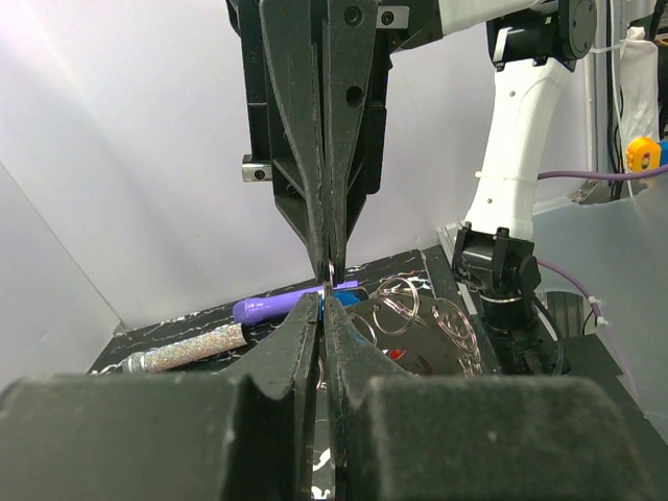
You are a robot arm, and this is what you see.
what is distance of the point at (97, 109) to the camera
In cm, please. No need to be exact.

roughly 69 centimetres

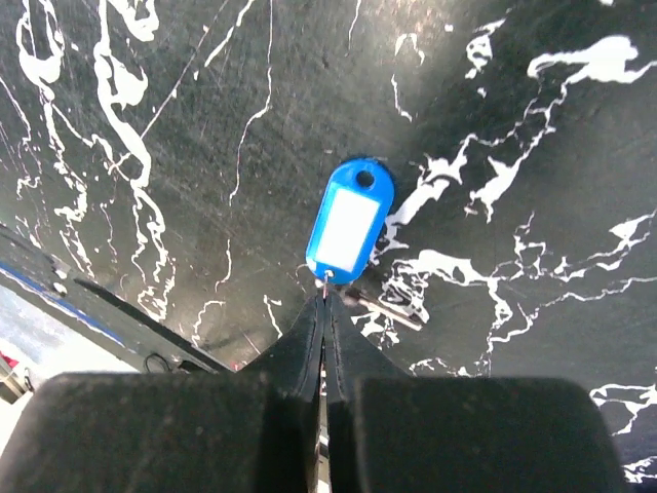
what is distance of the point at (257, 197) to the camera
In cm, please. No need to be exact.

roughly 16 centimetres

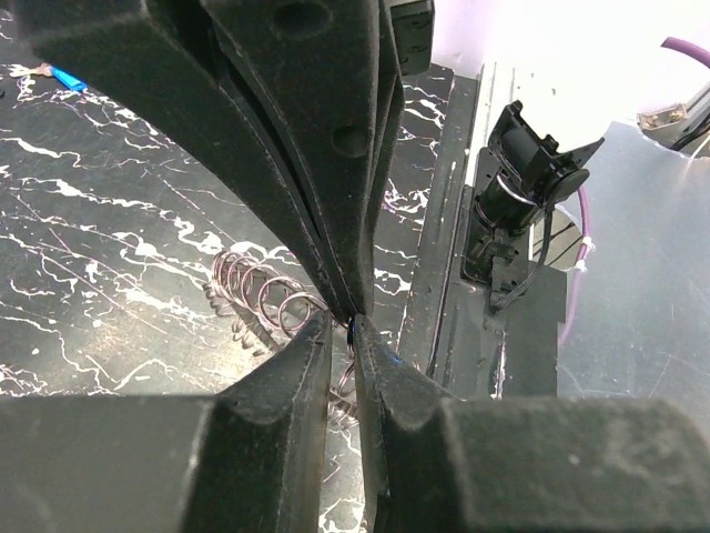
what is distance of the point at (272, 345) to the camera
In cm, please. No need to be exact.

roughly 38 centimetres

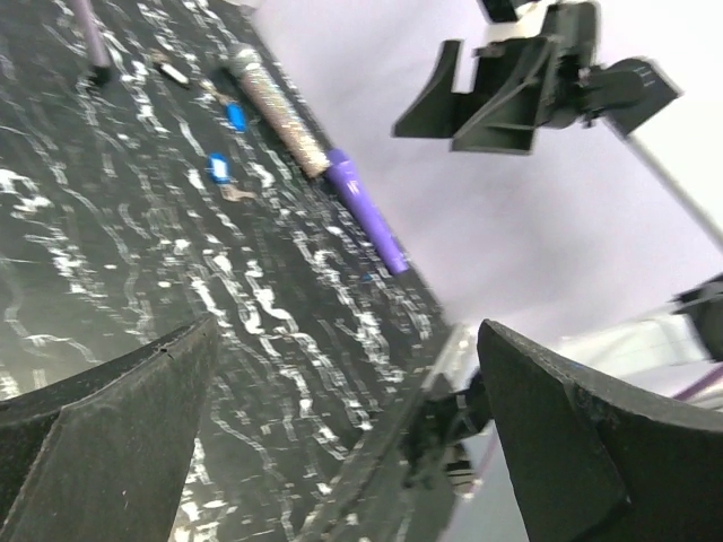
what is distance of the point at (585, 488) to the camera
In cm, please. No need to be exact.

roughly 8 centimetres

